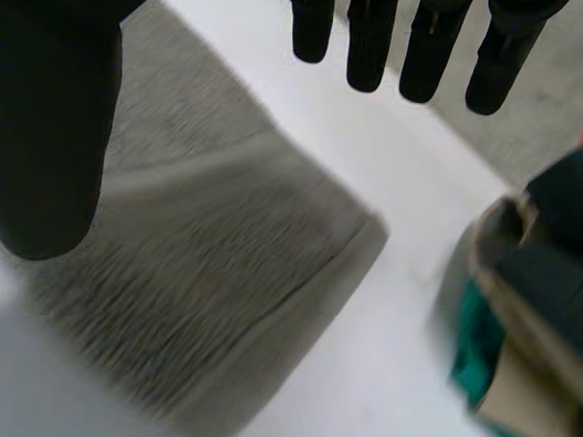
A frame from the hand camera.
The range from the camera to point x=174, y=4 is 33.1 cm.
Straight-line distance, point x=126, y=313 to point x=174, y=4: 26.3 cm.
For point x=486, y=201 versus point x=313, y=76, the deeper object is point x=486, y=201.
From the lens, point x=113, y=355 is about 14.7 cm away.
distance from point x=376, y=135 to point x=113, y=355 is roughly 32.4 cm
Checking point x=376, y=135 against point x=217, y=263, the farther from the camera turns out to be point x=376, y=135.
From where the picture was taken, point x=126, y=313 is about 15.9 cm away.
